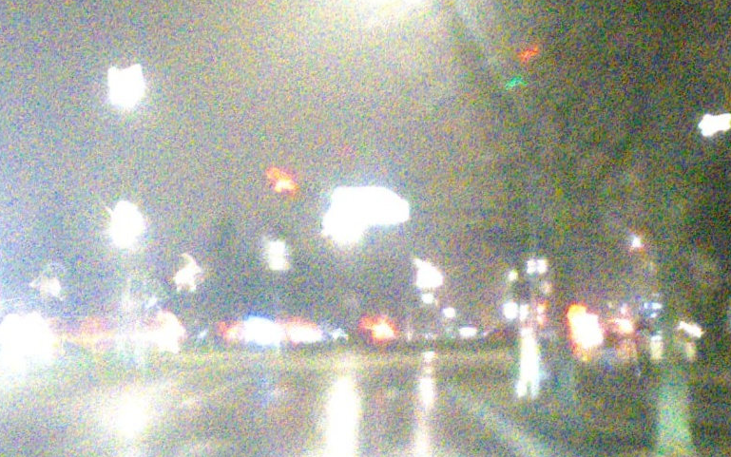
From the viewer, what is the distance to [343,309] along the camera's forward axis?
5398 cm

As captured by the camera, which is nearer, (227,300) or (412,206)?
(412,206)

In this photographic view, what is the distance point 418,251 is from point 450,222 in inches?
57.5

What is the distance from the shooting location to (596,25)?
2056cm

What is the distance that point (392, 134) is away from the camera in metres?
54.0

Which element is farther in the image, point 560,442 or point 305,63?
point 305,63

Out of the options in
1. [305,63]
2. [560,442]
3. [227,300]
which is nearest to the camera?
[560,442]

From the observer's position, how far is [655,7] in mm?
18133

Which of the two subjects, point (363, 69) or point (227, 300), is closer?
point (363, 69)

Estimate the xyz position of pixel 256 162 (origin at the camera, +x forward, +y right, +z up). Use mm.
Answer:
(54136, -3812, 2184)

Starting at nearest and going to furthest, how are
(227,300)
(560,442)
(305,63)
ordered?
(560,442), (305,63), (227,300)

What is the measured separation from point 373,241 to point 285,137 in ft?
15.2

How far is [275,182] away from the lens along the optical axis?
5400 centimetres

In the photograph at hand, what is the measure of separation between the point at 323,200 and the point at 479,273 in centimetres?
598

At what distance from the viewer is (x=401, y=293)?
54.0 metres

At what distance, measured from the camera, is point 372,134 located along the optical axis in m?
54.0

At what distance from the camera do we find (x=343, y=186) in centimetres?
5404

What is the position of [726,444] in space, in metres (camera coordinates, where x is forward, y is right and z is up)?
(20.77, 4.95, -2.81)

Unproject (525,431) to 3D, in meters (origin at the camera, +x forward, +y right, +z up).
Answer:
(23.96, 2.51, -3.05)

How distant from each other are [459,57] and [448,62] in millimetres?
561

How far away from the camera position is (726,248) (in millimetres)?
37286

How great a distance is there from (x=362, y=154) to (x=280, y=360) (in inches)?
1040

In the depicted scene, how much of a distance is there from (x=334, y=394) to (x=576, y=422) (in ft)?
92.2
